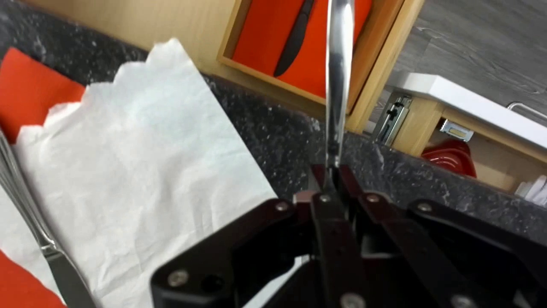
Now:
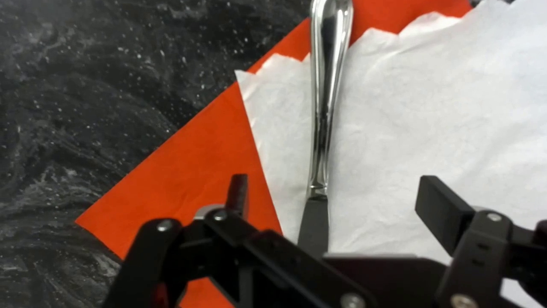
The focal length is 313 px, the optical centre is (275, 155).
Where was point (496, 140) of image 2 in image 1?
[168, 172]
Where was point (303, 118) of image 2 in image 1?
[7, 202]
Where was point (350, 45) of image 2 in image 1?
[13, 142]
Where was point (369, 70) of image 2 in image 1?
[39, 154]
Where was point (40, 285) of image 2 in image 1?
out of view
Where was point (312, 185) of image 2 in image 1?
[43, 247]
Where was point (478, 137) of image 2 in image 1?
[153, 174]
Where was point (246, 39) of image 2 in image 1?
out of view
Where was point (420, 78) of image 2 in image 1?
[81, 148]
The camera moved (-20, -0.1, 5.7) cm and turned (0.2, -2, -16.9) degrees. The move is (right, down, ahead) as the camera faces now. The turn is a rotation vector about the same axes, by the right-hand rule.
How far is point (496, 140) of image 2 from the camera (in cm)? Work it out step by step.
In image 1: (168, 172)
Lens distortion: small
With the camera's turn undone = (168, 172) rotated by (-0.2, 2, 16.9) degrees = (179, 143)
Shift in x = 179 - 496 = -317 px
Pixels from centre = 179 - 275 = -96 px
Depth = (focal length × move right - pixels from centre × move ahead) / shift = (313 × (-20) - (-96) × 5.7) / (-317) = (-6260 - (-547.2)) / (-317) = -5712.8 / (-317) = 18.0 cm
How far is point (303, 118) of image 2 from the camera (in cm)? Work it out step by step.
In image 1: (7, 202)
Lens distortion: small
With the camera's turn undone = (7, 202) rotated by (-0.2, 2, 16.9) degrees = (23, 126)
Shift in x = 23 - 303 = -280 px
Pixels from centre = 23 - 275 = -252 px
Depth = (focal length × move right - pixels from centre × move ahead) / shift = (313 × (-20) - (-252) × 5.7) / (-280) = (-6260 - (-1436.4)) / (-280) = -4823.6 / (-280) = 17.2 cm
